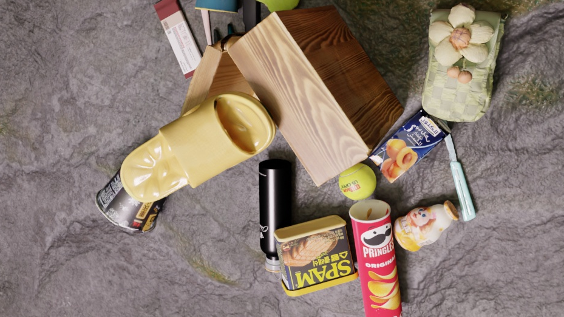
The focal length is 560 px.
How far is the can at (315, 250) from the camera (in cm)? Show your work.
Edge pixels: (279, 266), (350, 247)
Real size ≈ 13.3 cm
Size in the image = √((350 - 279)² + (266 - 247)²) = 73 px
Distance = focal length × real size / size in the image = 560 × 13.3 / 73 = 102.0 cm
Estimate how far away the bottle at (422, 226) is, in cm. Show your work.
Edge pixels: (396, 239), (456, 209)
Real size ≈ 11.5 cm
Size in the image = √((456 - 396)² + (239 - 209)²) = 67 px
Distance = focal length × real size / size in the image = 560 × 11.5 / 67 = 96.1 cm
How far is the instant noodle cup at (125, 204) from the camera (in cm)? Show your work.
Edge pixels: (98, 191), (155, 224)
Real size ≈ 13.4 cm
Size in the image = √((155 - 98)² + (224 - 191)²) = 66 px
Distance = focal length × real size / size in the image = 560 × 13.4 / 66 = 113.7 cm
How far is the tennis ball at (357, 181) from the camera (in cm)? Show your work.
Edge pixels: (338, 181), (376, 181)
Real size ≈ 6.7 cm
Size in the image = 376 - 338 = 38 px
Distance = focal length × real size / size in the image = 560 × 6.7 / 38 = 98.7 cm
